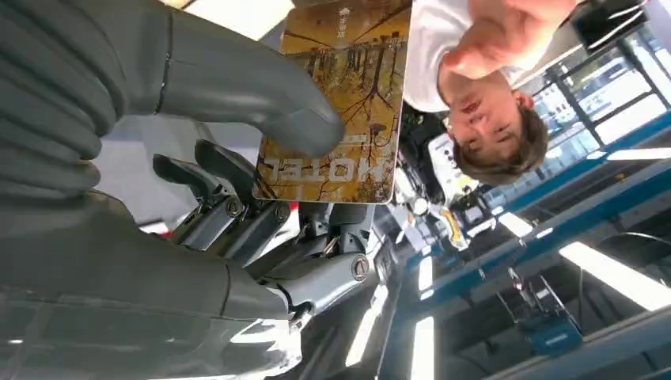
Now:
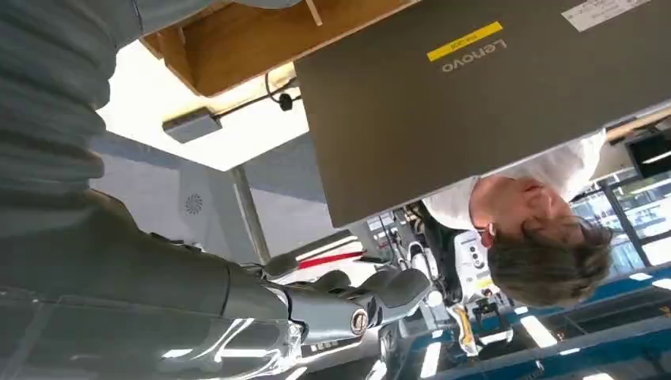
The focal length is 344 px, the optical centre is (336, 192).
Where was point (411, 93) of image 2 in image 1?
out of view
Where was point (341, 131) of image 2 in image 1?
out of view
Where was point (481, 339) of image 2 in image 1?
[468, 232]
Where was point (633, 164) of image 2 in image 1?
[580, 42]
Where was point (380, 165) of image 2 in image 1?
out of view
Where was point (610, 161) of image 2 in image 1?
[559, 44]
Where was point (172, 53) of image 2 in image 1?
out of view
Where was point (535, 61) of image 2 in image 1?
out of view
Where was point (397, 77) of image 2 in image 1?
out of view
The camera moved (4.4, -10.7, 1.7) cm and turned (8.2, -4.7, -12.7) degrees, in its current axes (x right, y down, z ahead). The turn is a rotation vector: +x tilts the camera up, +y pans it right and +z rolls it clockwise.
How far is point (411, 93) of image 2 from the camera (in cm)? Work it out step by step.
Match in image 1: out of view, so can't triangulate
Depth by eye ≈ 33.5 cm
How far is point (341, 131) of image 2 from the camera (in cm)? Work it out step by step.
Match in image 1: out of view, so can't triangulate
Depth by eye ≈ 34.8 cm
